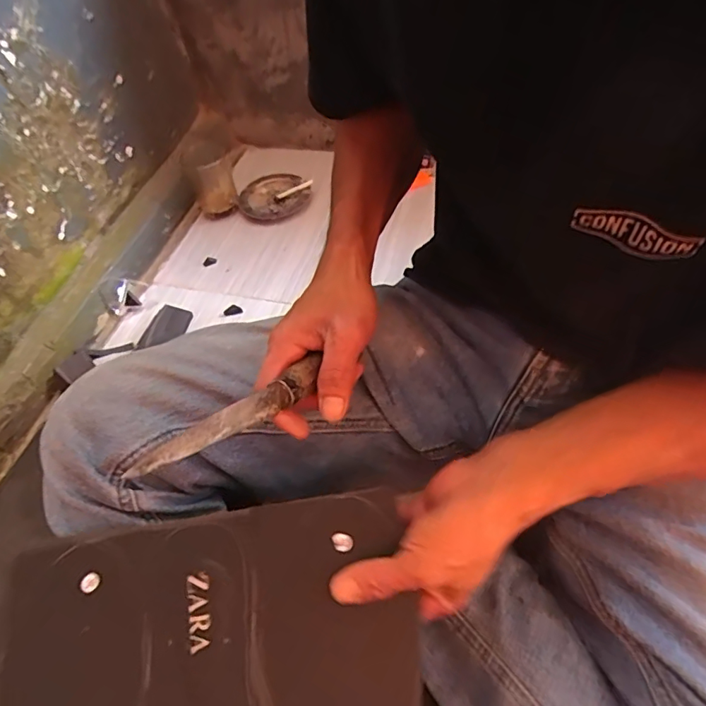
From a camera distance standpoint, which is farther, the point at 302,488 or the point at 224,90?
the point at 224,90

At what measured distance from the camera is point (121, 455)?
33.9 centimetres

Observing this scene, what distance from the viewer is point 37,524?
0.476m

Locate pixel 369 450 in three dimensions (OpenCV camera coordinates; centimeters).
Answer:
(1.4, 8.1, 40.7)

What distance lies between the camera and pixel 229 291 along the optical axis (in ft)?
2.273

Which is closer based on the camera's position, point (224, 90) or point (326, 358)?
point (326, 358)

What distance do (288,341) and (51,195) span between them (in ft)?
1.615

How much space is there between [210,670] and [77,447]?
0.170 metres

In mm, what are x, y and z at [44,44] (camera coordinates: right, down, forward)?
(-366, -365, 584)

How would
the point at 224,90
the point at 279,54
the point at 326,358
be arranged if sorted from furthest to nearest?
the point at 224,90 > the point at 279,54 > the point at 326,358

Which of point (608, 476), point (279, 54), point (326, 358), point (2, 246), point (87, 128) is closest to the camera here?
point (608, 476)

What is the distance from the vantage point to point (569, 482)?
28.2 cm

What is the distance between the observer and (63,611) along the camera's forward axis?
12.69 inches

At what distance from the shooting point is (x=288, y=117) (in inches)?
33.93

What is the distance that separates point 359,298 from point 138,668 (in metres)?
0.275

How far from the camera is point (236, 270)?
0.722 meters

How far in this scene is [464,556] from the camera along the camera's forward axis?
27.7cm

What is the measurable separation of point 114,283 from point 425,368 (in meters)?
0.489

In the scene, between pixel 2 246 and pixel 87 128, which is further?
pixel 87 128

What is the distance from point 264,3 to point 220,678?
825 millimetres

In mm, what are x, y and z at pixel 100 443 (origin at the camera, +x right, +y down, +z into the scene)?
(-174, 62, 340)

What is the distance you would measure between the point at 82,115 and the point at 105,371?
0.472 m

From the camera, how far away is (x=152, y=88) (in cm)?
76.6
